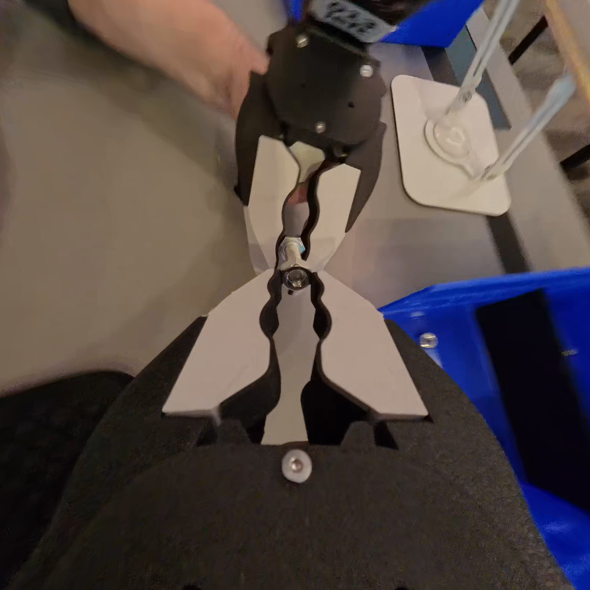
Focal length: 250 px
Q1. Using depth, how far is the surface at (34, 392) from the surface at (35, 396)?
A1. 0.003 metres

Q2. In this image, is the surface at (17, 57) over 0.6 metres away from the camera? Reply YES or NO.
A2. NO

Q3. Give an estimate of the distance between the surface at (202, 63) and the surface at (216, 57).
A3. 0.017 metres

Q4. How far is the surface at (202, 63) from where the picture was taken?
A4. 0.207 metres

